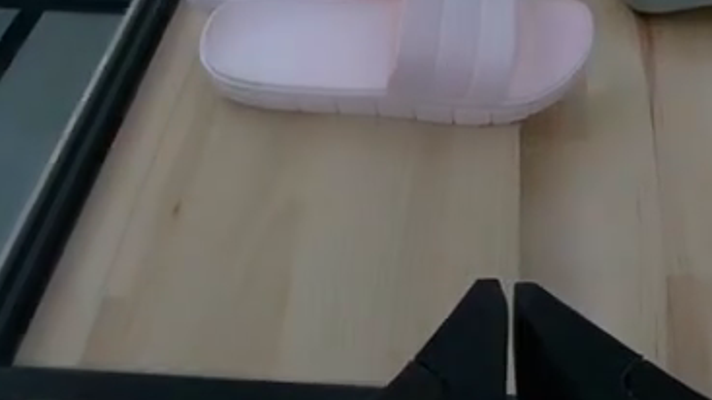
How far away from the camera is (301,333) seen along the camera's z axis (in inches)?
13.37

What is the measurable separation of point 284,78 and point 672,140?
26.9 cm

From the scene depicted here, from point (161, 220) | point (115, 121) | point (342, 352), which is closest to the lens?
point (342, 352)

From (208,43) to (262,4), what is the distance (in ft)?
0.150

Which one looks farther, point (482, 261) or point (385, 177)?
point (385, 177)

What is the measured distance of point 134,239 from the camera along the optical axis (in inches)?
17.07

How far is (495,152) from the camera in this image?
15.14 inches

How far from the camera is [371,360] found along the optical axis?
0.325 m

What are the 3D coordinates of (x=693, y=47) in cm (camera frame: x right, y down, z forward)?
(26.5, -12.1, 46.2)

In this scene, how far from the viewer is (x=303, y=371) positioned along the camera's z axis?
1.075 ft

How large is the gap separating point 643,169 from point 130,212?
0.349 meters

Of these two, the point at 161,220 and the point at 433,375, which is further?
the point at 161,220

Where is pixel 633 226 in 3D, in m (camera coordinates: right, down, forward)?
(0.180, 0.017, 0.388)

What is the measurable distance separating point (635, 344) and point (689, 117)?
18.4 cm

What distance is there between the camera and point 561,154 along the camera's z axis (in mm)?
426

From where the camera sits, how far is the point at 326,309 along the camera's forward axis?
0.345 meters

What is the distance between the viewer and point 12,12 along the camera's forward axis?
78.82 inches

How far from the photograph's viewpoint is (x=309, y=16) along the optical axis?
0.419m

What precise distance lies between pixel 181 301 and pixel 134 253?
0.075m

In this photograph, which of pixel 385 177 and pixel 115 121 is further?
pixel 115 121

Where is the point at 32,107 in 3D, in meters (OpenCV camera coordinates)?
(-0.829, -0.238, 1.769)

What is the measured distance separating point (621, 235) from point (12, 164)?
1.631 meters

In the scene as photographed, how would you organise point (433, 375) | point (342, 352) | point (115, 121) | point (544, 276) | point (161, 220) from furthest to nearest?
1. point (115, 121)
2. point (161, 220)
3. point (544, 276)
4. point (342, 352)
5. point (433, 375)
